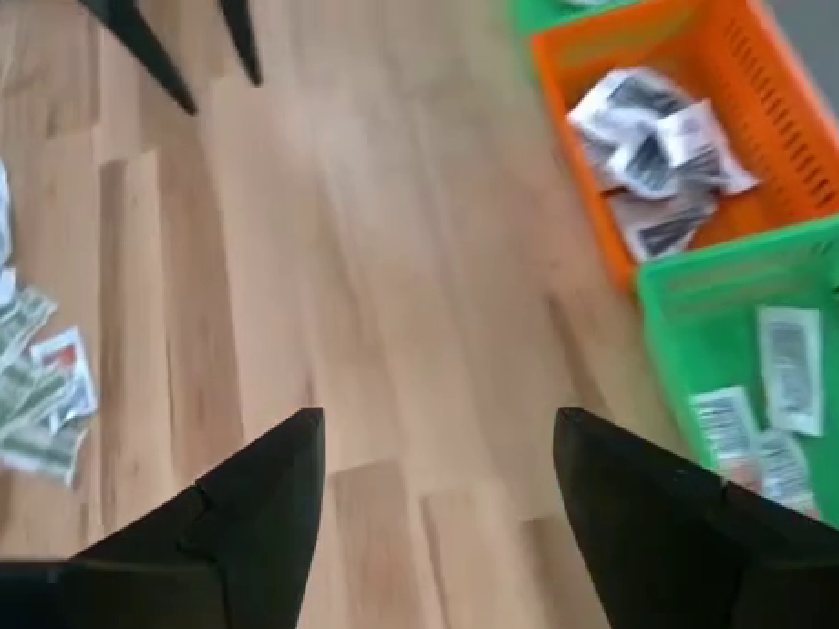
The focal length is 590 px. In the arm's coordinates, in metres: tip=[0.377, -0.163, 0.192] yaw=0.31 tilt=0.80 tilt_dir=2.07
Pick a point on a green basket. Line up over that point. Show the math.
Green basket: pixel (801, 385)
Where the gripper would land: (494, 531)
Error right in the image ≈ 0.146 m
Error up in the image ≈ 0.060 m
Image right, in the arm's axes = (cos(yaw), sin(yaw)) = (cos(0.31), sin(0.31)) = (0.952, 0.305)
Image up, in the arm's axes = (-sin(yaw), cos(yaw)) = (-0.305, 0.952)
Move = error right * image right + error up * image up = 0.146 * (0.952, 0.305) + 0.060 * (-0.305, 0.952) = (0.121, 0.102) m
New position = tip + move = (0.377, -0.163) + (0.121, 0.102) = (0.498, -0.061) m
Length of the move = sqrt(0.121^2 + 0.102^2) = 0.158 m
Lined up before moving (within 0.02 m)? 0.158 >= 0.02, so no
